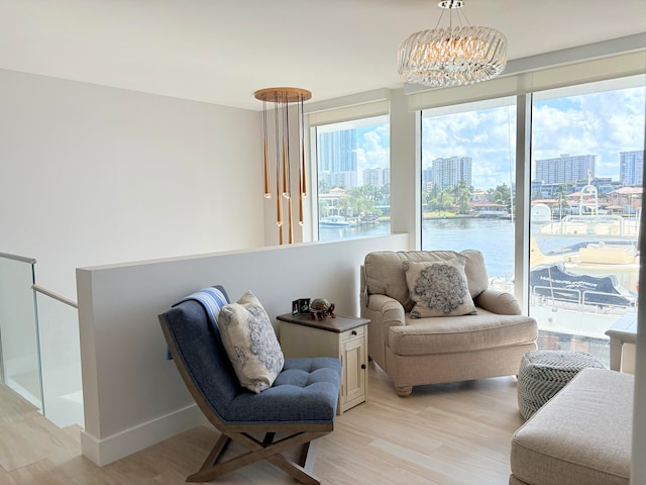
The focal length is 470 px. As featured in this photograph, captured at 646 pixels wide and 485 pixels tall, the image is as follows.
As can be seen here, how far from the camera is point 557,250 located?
3812 mm

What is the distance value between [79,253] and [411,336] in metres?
2.95

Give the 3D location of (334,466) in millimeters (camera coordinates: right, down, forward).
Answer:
(57, 1101, 2328)

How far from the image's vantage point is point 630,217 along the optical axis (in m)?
3.46

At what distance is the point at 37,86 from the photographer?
386 cm

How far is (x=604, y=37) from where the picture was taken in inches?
128

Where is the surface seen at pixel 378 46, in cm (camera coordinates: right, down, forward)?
(39, -138, 334)

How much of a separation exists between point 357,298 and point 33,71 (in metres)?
3.21

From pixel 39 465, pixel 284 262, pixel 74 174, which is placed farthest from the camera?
pixel 74 174

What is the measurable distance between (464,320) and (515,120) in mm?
1818

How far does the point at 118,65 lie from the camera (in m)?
3.65

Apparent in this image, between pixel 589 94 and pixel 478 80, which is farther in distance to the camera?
pixel 589 94

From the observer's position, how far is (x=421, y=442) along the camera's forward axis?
2.55m

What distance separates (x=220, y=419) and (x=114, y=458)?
0.72 metres

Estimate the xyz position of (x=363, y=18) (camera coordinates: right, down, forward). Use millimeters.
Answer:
(243, -1331, 2814)

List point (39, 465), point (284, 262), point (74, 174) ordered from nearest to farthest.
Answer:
point (39, 465) < point (284, 262) < point (74, 174)

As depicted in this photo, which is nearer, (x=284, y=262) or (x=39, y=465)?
(x=39, y=465)

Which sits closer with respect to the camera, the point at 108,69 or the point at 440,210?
the point at 108,69

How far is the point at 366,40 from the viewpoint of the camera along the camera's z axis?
3213mm

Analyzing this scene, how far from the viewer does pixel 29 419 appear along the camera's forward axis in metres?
2.90

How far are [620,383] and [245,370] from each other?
1.72 metres

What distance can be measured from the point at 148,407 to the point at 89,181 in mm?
2412

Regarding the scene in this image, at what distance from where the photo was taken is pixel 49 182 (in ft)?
12.9
